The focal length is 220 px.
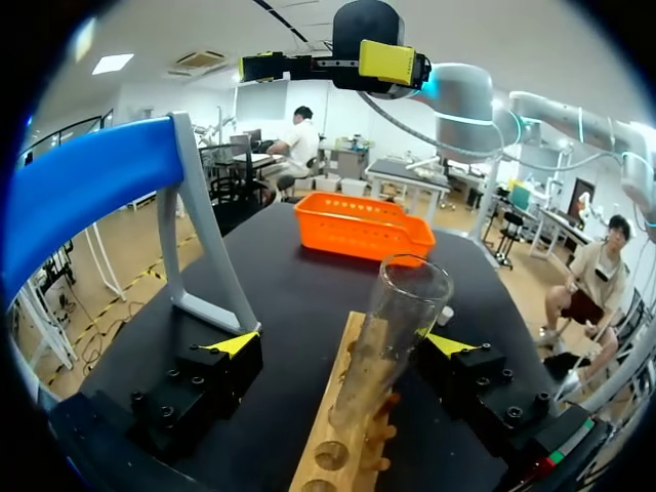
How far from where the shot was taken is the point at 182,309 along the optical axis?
0.879 feet

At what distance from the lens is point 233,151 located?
1479 millimetres

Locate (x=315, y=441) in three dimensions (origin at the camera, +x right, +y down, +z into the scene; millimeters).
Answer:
(-15, 117, 100)

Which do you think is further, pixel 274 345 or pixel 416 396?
pixel 274 345

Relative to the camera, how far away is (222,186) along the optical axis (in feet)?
4.843

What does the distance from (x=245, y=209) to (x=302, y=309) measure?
135.8 centimetres

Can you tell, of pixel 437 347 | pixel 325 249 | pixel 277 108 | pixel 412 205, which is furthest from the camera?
pixel 277 108

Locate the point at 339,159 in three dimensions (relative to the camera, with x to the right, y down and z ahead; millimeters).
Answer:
(24, -1673, 3511)

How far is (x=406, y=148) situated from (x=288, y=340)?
519.6 cm

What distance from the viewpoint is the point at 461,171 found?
13.430ft

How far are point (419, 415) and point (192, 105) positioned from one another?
5.986 meters

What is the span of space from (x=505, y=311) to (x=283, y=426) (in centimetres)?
44.3

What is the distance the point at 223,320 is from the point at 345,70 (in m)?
0.323

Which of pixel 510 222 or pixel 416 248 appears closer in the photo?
pixel 416 248

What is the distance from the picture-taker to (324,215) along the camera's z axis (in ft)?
1.348

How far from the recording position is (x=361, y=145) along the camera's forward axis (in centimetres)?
357.2

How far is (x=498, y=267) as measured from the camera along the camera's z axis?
1866 millimetres

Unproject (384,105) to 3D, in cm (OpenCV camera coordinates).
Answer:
(105.9, -344.4, 401.5)

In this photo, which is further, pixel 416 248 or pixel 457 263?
pixel 457 263

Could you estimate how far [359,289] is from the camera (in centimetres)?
36.9

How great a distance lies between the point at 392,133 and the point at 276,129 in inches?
114.32

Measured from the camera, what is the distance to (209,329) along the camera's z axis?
0.830 ft

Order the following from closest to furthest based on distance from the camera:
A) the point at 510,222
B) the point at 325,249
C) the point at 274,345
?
the point at 274,345, the point at 325,249, the point at 510,222
